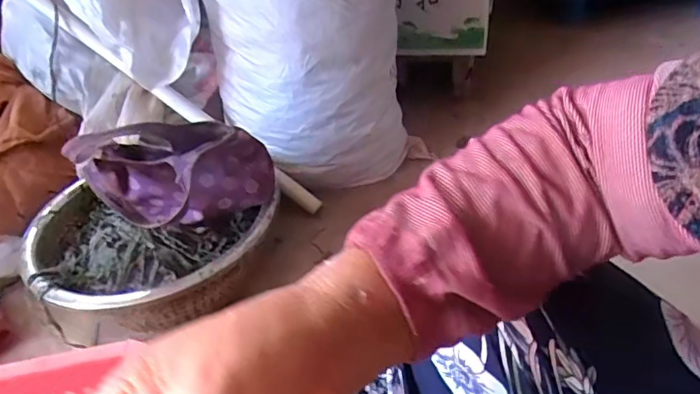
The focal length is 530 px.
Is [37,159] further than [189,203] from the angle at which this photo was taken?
Yes

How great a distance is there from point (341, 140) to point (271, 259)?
10.66 inches

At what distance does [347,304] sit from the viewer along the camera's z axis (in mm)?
220

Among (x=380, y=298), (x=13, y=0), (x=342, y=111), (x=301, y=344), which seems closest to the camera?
(x=301, y=344)

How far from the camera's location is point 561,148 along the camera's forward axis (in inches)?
10.65

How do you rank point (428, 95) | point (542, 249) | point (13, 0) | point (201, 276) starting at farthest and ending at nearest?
point (428, 95) > point (13, 0) > point (201, 276) > point (542, 249)

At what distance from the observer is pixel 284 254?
1035 mm

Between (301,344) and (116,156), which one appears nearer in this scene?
(301,344)

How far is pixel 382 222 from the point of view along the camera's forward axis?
0.248 metres

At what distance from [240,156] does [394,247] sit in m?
0.642

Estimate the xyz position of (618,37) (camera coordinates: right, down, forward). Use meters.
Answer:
(0.979, -0.582, 1.946)

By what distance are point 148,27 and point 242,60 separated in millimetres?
214

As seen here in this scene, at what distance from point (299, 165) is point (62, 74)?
0.502 metres

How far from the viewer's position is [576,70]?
2.090 meters

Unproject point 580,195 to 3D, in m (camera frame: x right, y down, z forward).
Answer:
(0.115, -0.001, 0.266)

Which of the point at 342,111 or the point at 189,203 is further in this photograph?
the point at 342,111

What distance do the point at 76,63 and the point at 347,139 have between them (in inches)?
22.24

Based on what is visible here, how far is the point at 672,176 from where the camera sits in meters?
0.237

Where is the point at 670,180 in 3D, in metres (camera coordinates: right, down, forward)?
(0.143, -0.007, 0.239)

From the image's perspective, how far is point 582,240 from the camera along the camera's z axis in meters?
0.272

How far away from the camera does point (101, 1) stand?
0.982 meters

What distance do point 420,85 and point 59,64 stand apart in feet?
2.777

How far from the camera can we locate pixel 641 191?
25.0 centimetres
